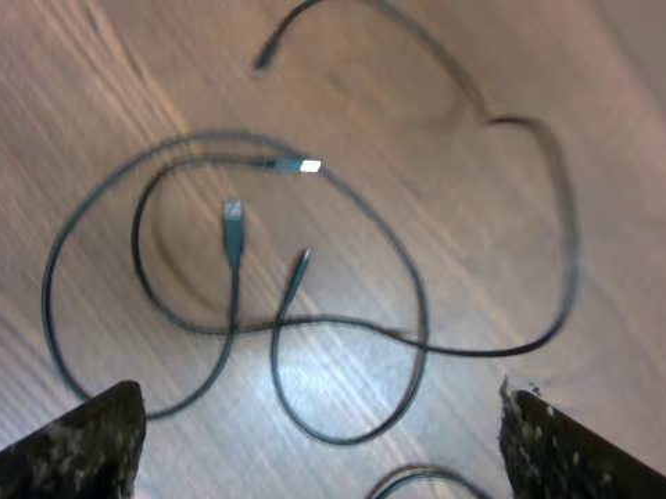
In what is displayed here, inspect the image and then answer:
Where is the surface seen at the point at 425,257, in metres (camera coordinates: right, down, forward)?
(0.074, 0.006, 0.362)

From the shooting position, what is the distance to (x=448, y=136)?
378 mm

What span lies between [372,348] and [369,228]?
93 mm

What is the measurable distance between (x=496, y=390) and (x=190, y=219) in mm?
273

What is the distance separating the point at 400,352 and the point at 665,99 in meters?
0.35

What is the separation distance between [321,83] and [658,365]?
0.38 metres

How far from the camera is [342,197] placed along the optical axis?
13.87 inches

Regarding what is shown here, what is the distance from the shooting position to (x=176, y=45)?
33.7 centimetres

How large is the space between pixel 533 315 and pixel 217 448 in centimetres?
27.1

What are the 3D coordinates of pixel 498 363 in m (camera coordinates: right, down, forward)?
(0.135, 0.093, 0.366)

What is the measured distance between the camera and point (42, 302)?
0.984ft

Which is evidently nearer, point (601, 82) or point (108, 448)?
point (108, 448)

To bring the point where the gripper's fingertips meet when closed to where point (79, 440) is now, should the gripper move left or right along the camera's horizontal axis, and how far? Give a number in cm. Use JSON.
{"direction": "left", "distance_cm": 3.9}

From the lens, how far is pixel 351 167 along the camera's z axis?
35.7 cm

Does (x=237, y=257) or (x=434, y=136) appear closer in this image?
(x=237, y=257)

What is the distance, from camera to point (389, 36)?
376 millimetres

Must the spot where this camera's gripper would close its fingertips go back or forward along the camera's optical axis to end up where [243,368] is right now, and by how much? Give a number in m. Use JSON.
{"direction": "forward", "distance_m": 0.228}

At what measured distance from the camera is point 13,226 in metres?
0.30

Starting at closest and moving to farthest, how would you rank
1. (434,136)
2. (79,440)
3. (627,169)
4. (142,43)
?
(79,440) < (142,43) < (434,136) < (627,169)

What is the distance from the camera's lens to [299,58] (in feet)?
1.17

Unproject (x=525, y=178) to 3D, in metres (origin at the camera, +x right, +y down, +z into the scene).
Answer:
(0.166, -0.062, 0.390)

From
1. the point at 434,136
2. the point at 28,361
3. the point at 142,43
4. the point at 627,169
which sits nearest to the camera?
the point at 28,361

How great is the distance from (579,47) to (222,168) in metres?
0.35

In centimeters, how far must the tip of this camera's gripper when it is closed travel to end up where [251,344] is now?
24.1

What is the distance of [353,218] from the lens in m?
0.35

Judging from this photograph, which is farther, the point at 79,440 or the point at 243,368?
the point at 243,368

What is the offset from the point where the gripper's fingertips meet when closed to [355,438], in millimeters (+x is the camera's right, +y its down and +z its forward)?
(19, 107, 240)
